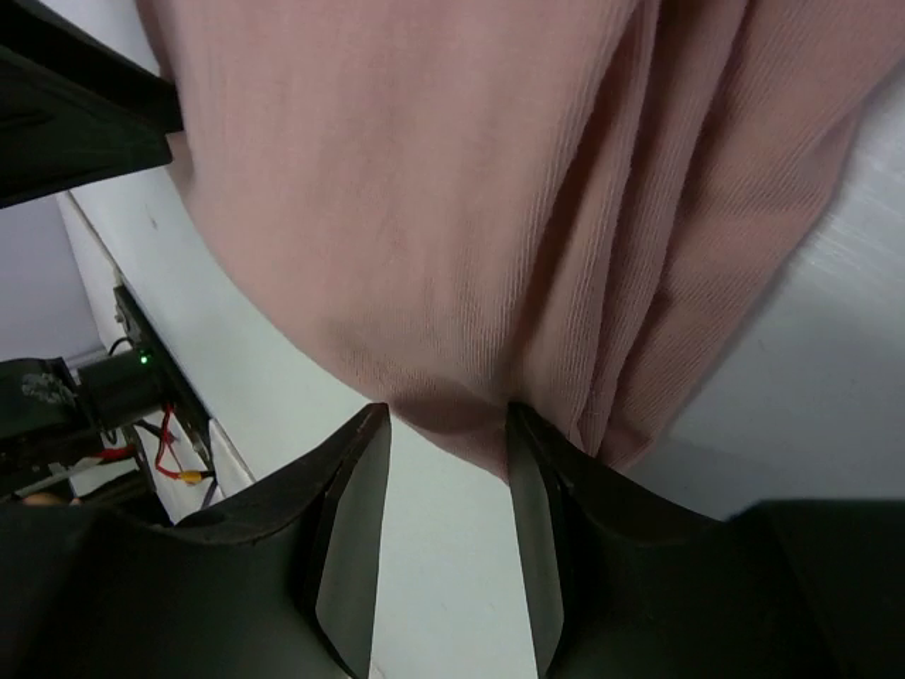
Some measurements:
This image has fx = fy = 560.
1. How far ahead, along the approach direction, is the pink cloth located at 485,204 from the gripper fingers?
1.9 centimetres or so.
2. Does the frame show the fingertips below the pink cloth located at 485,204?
Yes.
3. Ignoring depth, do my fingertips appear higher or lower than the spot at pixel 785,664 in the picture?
In the picture, the fingertips appear higher than the spot at pixel 785,664.
